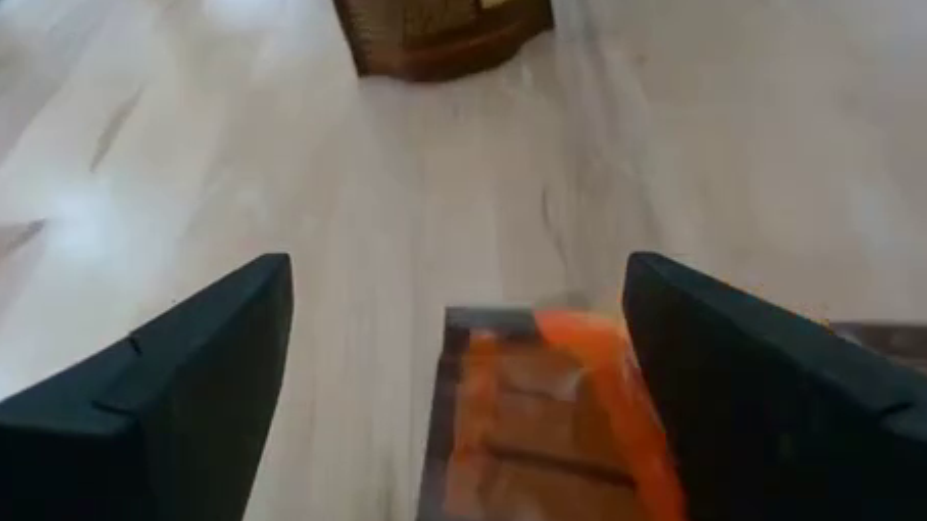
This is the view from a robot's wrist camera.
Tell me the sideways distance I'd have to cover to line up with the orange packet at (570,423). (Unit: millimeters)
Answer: Something like 16 mm to the right.
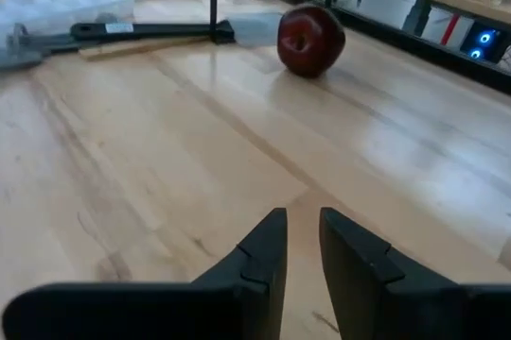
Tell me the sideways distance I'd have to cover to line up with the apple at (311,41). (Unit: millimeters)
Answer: Something like 22 mm to the right.
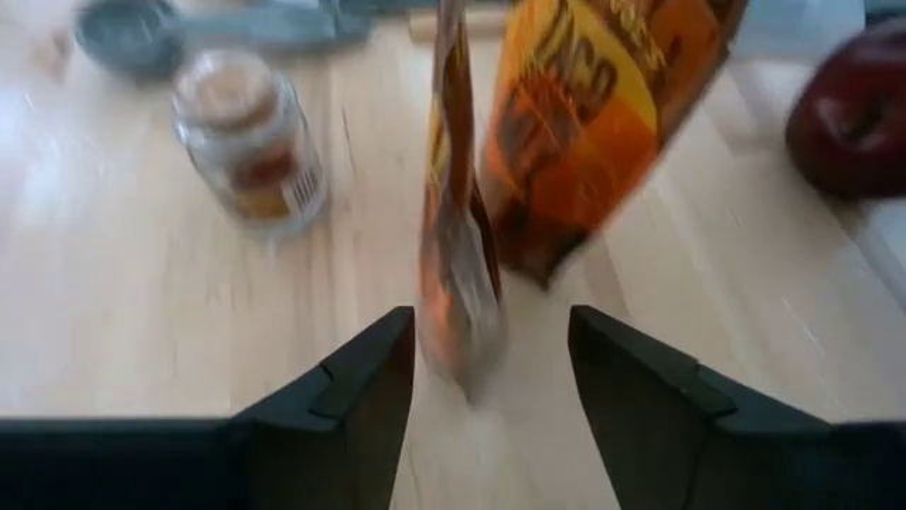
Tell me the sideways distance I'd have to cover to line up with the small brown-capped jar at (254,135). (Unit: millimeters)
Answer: Something like 74 mm to the left.
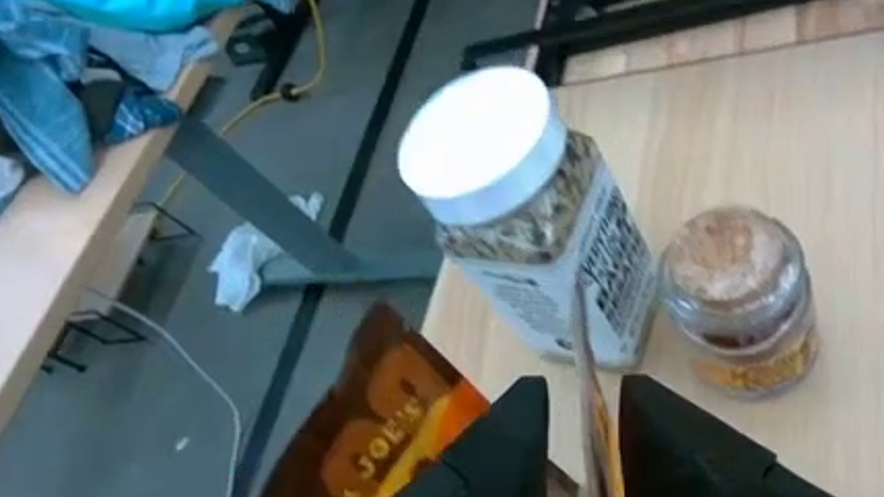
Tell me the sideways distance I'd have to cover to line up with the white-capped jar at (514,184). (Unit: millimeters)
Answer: Something like 10 mm to the left.
